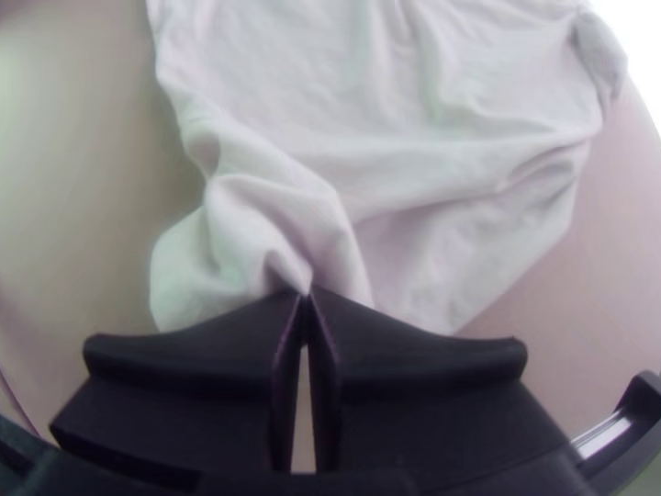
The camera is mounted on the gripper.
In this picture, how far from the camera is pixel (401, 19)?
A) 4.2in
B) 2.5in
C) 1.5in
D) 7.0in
D
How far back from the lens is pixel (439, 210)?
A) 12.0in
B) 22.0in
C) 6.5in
C
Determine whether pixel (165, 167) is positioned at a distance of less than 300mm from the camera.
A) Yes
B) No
A
